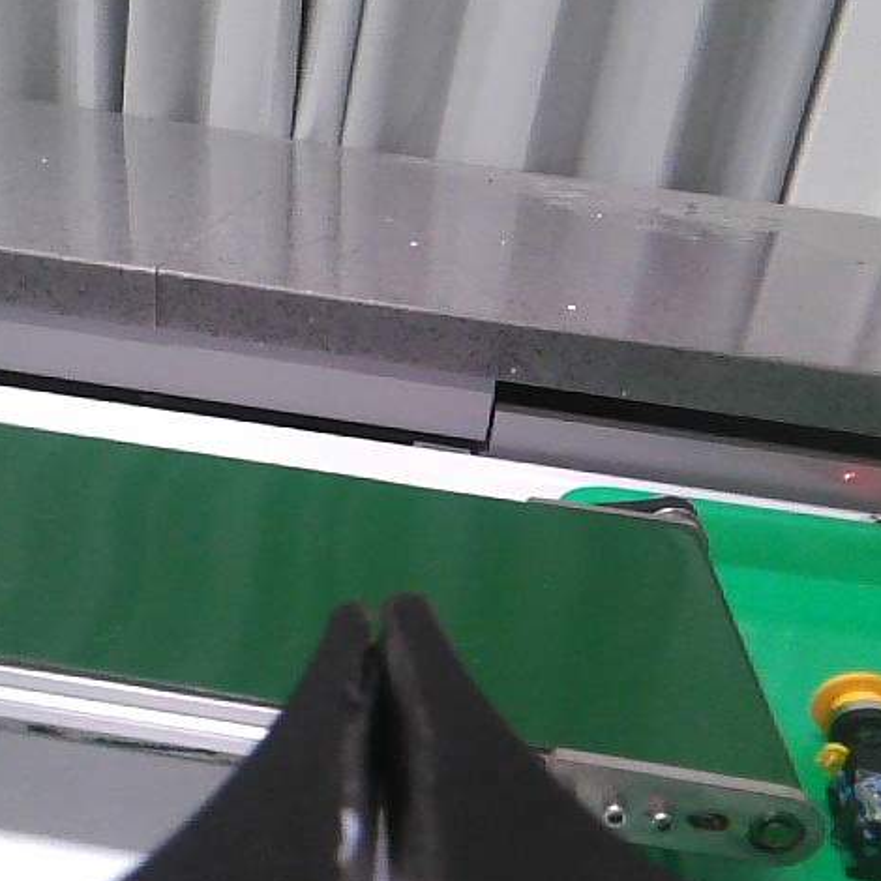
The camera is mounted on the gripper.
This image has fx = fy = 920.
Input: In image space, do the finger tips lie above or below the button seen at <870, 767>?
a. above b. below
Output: a
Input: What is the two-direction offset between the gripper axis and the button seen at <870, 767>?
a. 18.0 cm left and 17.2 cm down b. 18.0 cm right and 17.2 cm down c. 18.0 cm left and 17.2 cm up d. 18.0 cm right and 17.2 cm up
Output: b
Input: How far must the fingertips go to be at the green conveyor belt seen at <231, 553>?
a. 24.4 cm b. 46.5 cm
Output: a
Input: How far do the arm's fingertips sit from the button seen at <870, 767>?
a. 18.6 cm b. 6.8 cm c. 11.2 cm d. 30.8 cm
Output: d
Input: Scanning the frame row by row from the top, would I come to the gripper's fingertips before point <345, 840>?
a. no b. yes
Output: b
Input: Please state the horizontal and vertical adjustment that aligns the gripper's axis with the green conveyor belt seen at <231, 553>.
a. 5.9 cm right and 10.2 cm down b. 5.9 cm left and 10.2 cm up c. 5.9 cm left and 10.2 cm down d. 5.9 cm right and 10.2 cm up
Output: c
